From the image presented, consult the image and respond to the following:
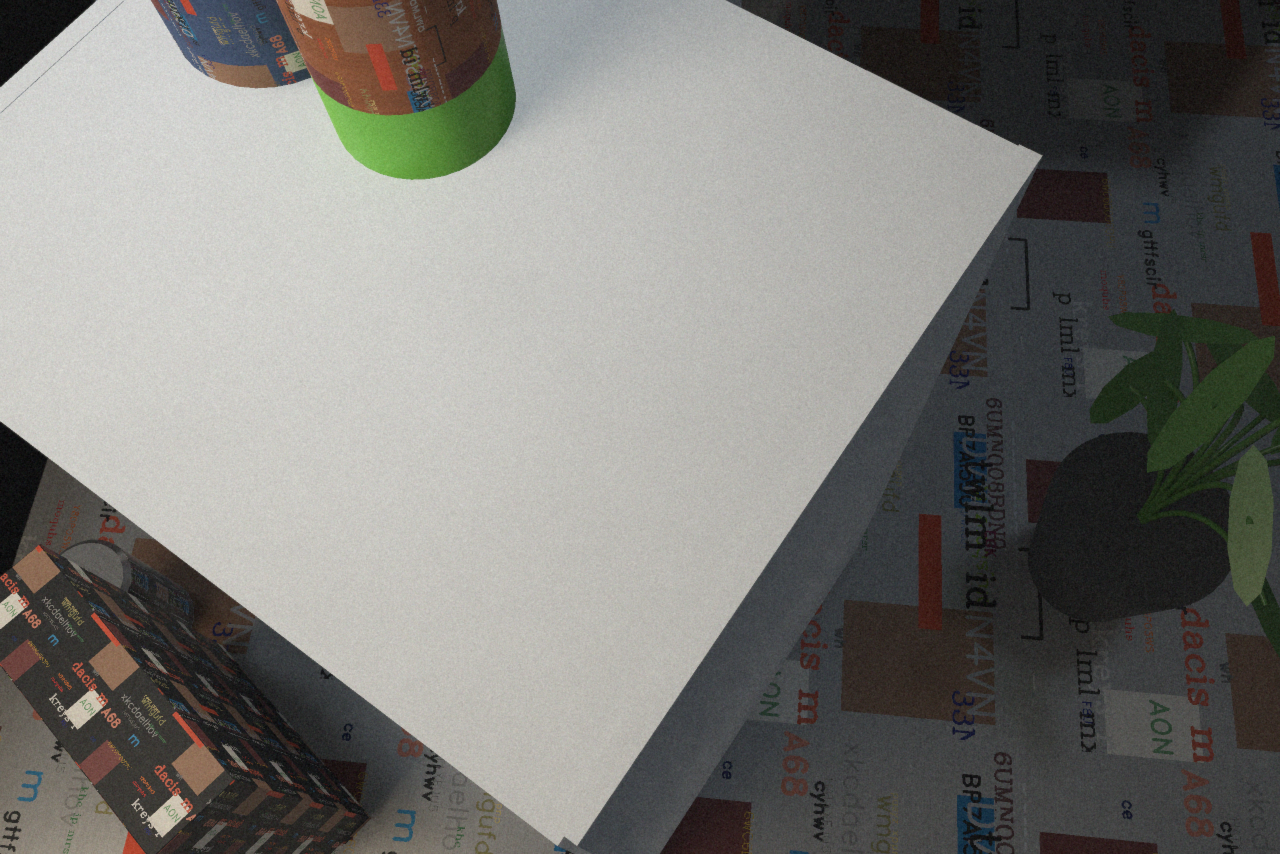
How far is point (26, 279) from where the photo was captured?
43.9 centimetres

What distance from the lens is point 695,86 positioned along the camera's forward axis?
46.3 cm

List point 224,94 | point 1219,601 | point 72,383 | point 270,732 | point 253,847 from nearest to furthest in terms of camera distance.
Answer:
point 72,383 < point 224,94 < point 253,847 < point 270,732 < point 1219,601

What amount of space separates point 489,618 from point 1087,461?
587mm

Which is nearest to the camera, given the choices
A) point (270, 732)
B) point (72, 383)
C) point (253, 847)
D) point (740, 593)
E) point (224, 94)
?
point (740, 593)

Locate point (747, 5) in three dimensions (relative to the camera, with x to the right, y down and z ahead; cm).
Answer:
(11.2, -43.7, 116.3)

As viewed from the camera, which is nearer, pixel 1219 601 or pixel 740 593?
pixel 740 593

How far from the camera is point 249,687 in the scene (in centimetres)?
86.8

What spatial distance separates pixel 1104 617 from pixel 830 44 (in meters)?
0.625

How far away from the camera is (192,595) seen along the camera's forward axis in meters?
0.936

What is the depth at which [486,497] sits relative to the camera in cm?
39.5

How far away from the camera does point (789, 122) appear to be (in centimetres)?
45.4

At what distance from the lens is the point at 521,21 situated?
18.90 inches

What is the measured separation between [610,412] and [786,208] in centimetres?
11.0

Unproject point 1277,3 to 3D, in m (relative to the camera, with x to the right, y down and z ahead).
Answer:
(0.647, -0.430, 1.136)

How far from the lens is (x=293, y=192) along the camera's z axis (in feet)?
1.476

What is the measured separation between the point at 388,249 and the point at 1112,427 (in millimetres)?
731

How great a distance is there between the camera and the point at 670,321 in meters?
0.420

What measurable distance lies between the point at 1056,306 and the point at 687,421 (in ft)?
2.340

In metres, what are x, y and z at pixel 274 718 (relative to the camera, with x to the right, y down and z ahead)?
(-0.278, 0.222, 0.852)

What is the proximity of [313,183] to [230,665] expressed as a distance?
0.544 m

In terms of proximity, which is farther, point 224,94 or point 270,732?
point 270,732
